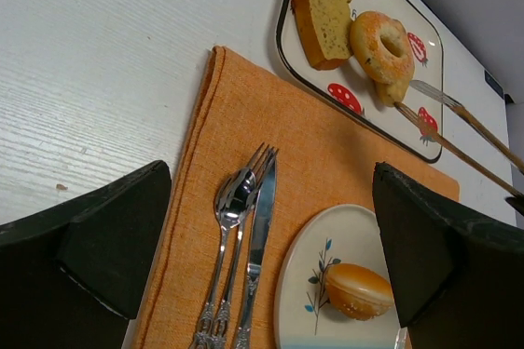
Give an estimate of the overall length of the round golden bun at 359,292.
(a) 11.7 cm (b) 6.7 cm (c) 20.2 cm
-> (b)
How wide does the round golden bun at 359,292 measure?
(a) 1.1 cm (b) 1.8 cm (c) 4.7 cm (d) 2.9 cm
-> (c)
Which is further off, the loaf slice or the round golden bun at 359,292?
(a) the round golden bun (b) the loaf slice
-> (b)
